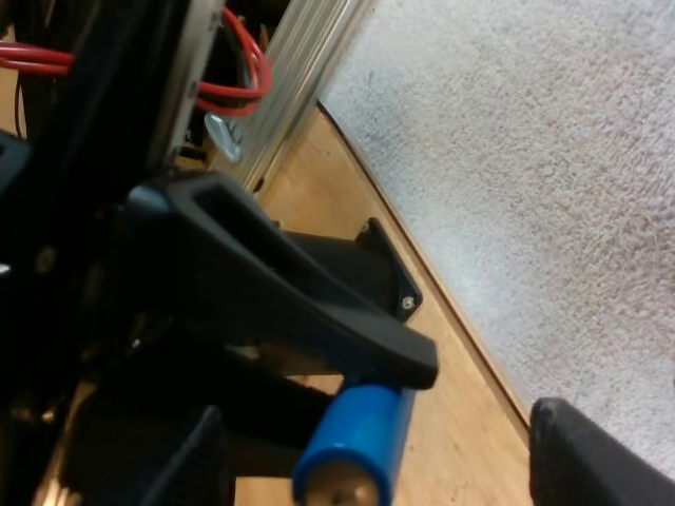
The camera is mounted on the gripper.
Find the depth of the spot at pixel (286, 129).
A: 110.8 cm
B: 37.2 cm
C: 77.0 cm
D: 53.5 cm
D
Depth estimate for the spot at pixel (582, 426), please.
A: 10.0 cm
B: 28.1 cm
C: 16.7 cm
D: 5.9 cm
A
Estimate the distance from the camera to the spot at pixel (492, 481).
A: 35.0 cm
B: 16.3 cm
A
Quick check: how far is the spot at pixel (192, 81) from the spot at pixel (286, 129)?
A: 26.2 cm
B: 17.0 cm
C: 40.3 cm
D: 11.0 cm
C
which one closer to camera, the spot at pixel (192, 81) or the spot at pixel (602, 481)?
A: the spot at pixel (192, 81)
B: the spot at pixel (602, 481)
B
